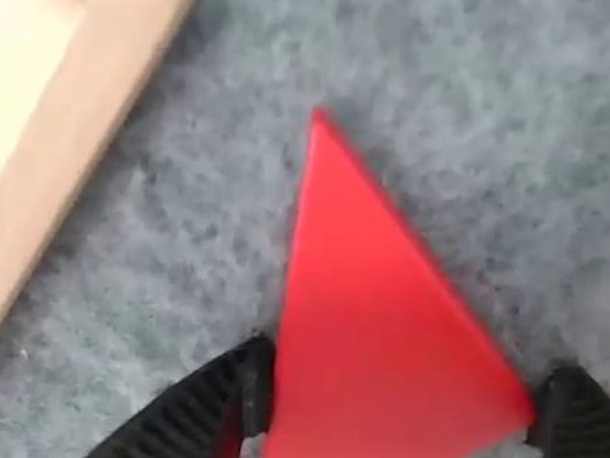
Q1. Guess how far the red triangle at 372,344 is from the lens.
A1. It's roughly 110 millimeters from the lens.

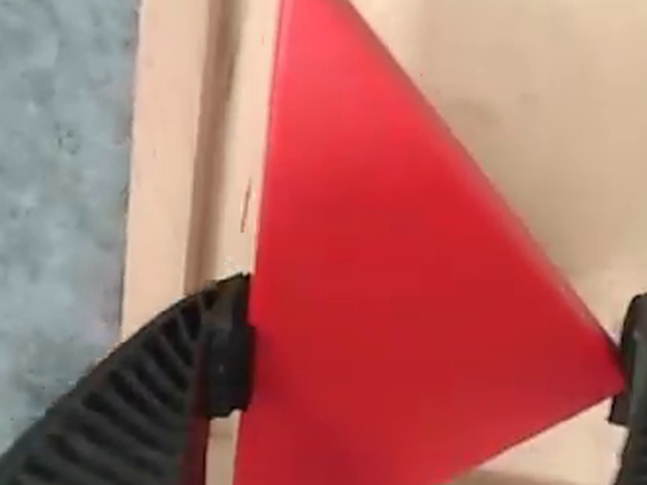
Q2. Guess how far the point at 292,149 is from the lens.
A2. It's roughly 106 millimeters from the lens.

